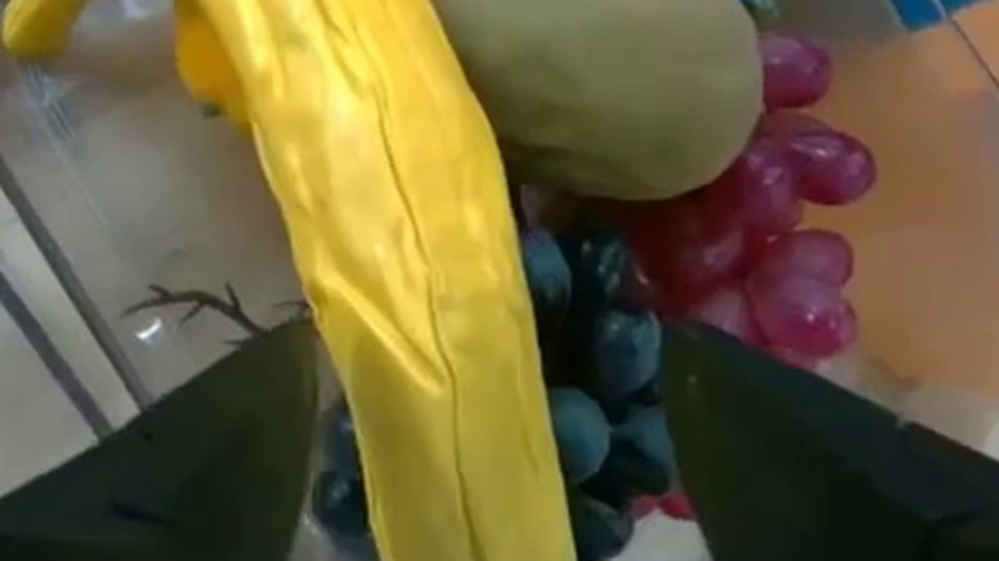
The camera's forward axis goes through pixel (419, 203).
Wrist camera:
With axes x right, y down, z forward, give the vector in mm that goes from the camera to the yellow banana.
(-4, 3, 114)
